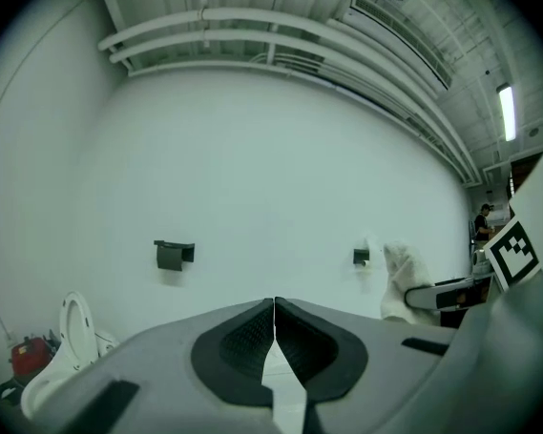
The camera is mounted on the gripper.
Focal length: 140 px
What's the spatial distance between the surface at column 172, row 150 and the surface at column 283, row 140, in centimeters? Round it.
69 cm
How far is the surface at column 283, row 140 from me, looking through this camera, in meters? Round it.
0.88 m
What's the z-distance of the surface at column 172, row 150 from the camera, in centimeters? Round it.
73 cm
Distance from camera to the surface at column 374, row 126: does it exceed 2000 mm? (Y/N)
N
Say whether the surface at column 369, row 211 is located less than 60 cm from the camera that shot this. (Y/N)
N
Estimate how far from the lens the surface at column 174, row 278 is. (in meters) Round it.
0.63 m
